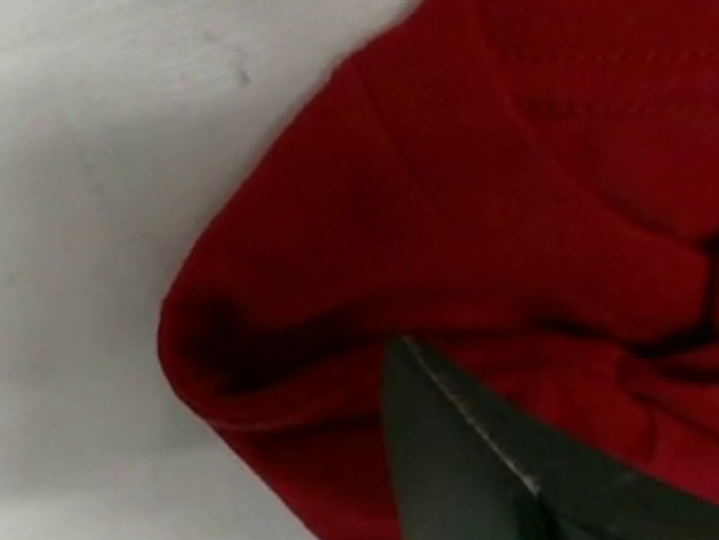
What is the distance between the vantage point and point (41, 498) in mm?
194

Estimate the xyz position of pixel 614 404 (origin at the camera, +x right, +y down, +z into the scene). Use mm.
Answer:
(45, 24, 174)

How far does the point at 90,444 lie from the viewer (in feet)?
0.618

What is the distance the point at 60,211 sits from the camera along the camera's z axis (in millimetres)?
163

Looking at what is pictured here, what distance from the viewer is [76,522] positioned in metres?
0.198

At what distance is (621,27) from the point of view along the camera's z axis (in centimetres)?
15.5

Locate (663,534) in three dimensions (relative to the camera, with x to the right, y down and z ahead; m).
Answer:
(0.023, 0.020, 0.074)

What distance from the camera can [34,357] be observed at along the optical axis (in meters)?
0.177

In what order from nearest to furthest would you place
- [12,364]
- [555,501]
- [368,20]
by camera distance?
[555,501], [368,20], [12,364]

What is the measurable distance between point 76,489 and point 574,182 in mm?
118

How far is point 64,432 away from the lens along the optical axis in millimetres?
186

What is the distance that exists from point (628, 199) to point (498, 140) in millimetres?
27

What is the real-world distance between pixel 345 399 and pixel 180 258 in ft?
0.131

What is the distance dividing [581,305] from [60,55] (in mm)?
101

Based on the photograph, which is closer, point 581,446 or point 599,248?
point 581,446

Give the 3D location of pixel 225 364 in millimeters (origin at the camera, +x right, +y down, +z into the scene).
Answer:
(-24, 17, 169)

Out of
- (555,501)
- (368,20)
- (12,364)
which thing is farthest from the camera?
(12,364)

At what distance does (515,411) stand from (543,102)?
6.4 centimetres

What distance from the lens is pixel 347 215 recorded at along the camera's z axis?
0.160 m

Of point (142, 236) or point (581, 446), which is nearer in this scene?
point (581, 446)

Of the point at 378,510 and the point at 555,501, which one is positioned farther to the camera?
the point at 378,510

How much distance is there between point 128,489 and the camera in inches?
7.68

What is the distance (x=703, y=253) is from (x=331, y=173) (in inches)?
2.67
